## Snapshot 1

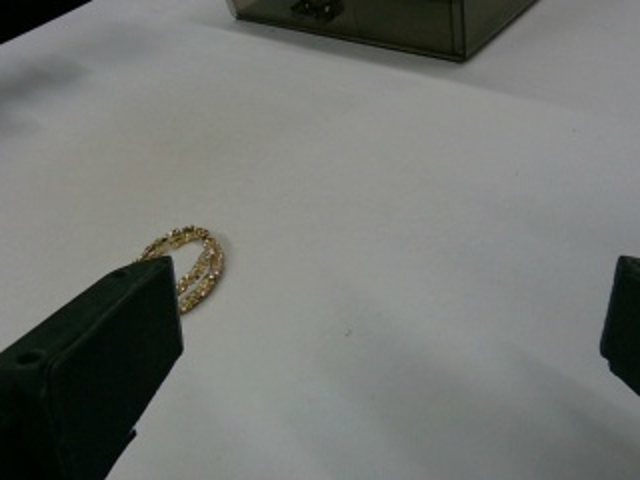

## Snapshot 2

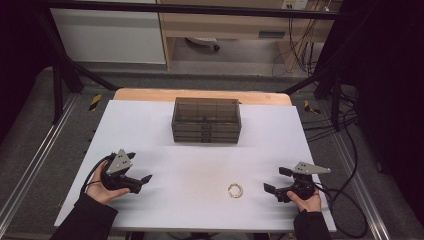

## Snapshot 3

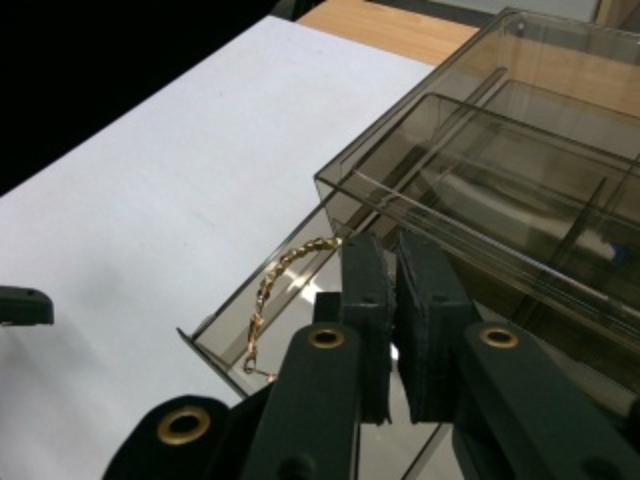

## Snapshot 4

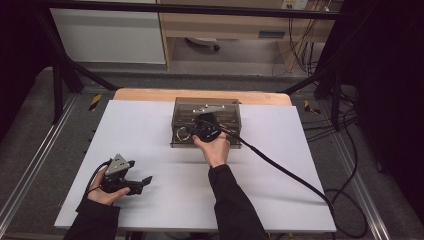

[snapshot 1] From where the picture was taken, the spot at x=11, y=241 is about 24.3 cm away.
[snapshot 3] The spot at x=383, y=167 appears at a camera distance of 16.9 cm.
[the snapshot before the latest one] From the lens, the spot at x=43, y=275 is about 30.7 cm away.
